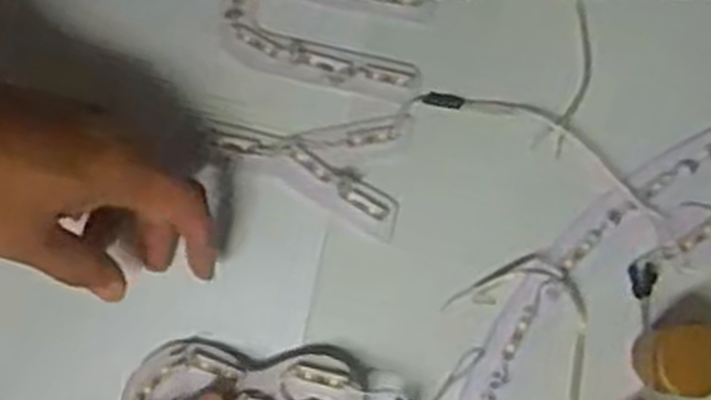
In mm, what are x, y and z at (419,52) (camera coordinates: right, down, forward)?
(34, -78, 555)

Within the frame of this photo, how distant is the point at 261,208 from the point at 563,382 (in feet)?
0.57

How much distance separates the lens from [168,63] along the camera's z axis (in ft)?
1.77

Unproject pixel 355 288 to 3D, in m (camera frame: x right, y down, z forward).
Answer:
(0.000, 0.045, 0.537)

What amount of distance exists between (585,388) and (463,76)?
0.17 metres

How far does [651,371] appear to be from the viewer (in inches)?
20.84

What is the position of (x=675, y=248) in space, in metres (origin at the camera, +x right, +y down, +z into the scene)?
(0.162, 0.025, 0.544)

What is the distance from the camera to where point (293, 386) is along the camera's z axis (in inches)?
20.13

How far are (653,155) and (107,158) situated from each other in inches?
11.06

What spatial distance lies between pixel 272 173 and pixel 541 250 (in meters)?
0.14

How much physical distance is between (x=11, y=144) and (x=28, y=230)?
0.133ft

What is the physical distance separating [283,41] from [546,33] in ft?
0.46

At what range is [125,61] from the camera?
53.5 cm

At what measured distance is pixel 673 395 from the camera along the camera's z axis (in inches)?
20.67

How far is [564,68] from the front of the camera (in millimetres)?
558

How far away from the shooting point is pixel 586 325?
53.5cm

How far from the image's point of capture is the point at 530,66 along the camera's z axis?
1.829 feet

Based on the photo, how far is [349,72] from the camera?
0.55 m
